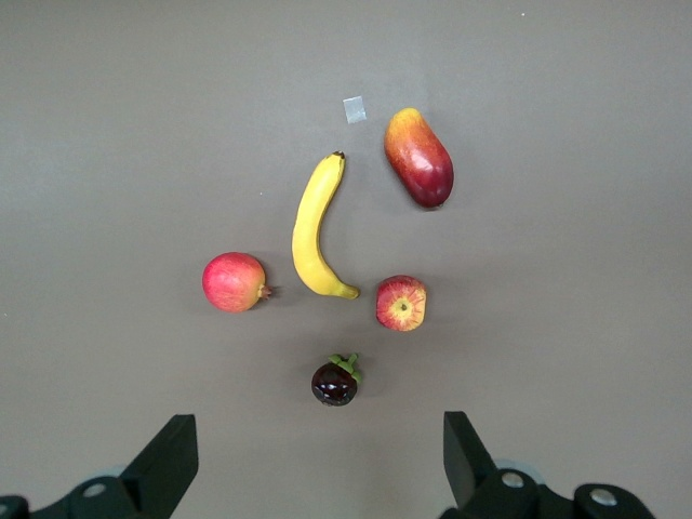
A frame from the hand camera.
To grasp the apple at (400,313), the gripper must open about six centimetres.
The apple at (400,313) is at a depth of fifty-one centimetres.
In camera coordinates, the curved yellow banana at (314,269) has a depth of fifty-four centimetres.
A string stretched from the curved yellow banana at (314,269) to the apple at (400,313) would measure twelve centimetres.
